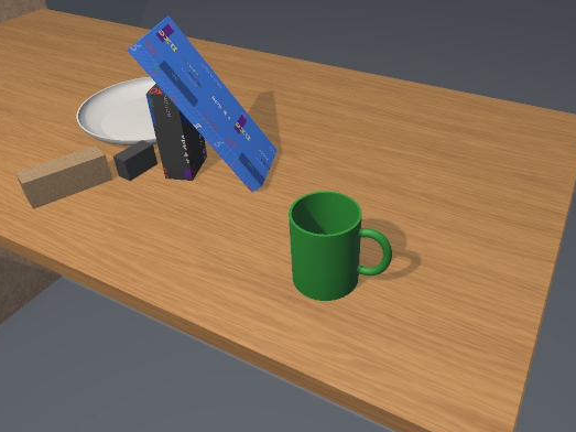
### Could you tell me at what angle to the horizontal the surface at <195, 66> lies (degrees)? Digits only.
55

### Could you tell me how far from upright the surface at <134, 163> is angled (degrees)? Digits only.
0

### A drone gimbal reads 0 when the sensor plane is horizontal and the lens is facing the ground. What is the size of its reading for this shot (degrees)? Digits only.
52

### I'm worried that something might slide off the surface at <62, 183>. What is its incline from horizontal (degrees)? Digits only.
90

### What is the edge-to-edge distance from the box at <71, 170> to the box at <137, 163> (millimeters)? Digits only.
10

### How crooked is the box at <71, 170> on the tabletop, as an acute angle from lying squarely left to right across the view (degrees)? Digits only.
36

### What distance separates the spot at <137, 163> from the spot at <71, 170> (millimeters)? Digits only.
90

